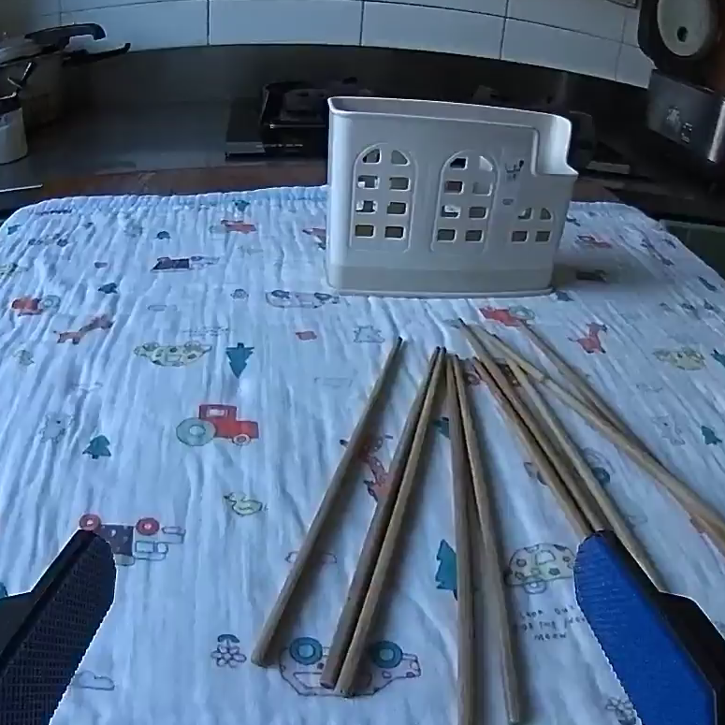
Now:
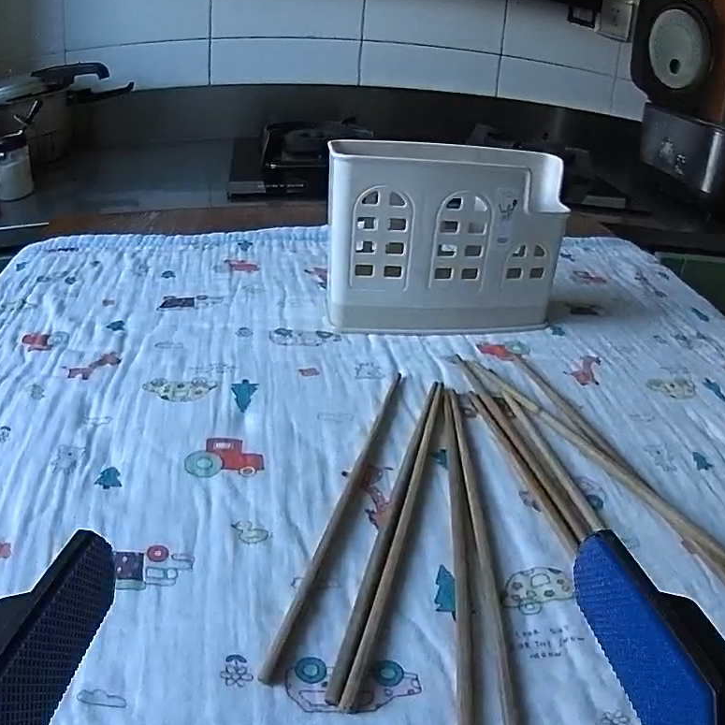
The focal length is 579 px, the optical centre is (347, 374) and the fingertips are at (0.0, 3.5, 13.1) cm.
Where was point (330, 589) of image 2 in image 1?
[326, 565]
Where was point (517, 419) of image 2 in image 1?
[522, 387]
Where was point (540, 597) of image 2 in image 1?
[544, 575]
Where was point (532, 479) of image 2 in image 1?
[537, 450]
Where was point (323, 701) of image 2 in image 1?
[318, 683]
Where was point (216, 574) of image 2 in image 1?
[207, 548]
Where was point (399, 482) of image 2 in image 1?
[399, 452]
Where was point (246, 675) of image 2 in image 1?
[238, 656]
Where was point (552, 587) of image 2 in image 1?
[557, 565]
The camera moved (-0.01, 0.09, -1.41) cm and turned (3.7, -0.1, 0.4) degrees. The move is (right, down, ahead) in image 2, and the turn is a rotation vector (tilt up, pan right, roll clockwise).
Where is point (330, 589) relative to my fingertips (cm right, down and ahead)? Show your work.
In image 1: (326, 565)
Lens distortion: too large to triangulate
Estimated depth ≈ 25.9 cm
Right of the camera ≈ -0.8 cm
Down from the camera ≈ 10.1 cm
Offset = (right, down, depth) - fingertips = (-0.8, 10.1, 25.9) - (0.0, 3.5, 13.1) = (-0.8, 6.6, 12.8) cm
Between the fingers? no
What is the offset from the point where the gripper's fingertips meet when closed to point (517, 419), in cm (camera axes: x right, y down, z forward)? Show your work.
In image 1: (522, 387)
Lens distortion: small
Corrected for the turn = (522, 387) rotated by (-3.7, 0.1, -0.4) degrees = (524, 423)
Shift in x = 524 - 517 = 7 px, too small to triangulate
Estimated depth ≈ 37.1 cm
Right of the camera ≈ 11.3 cm
Down from the camera ≈ 3.0 cm
Offset = (right, down, depth) - fingertips = (11.3, 3.0, 37.1) - (0.0, 3.5, 13.1) = (11.3, -0.5, 24.0) cm
Between the fingers? no
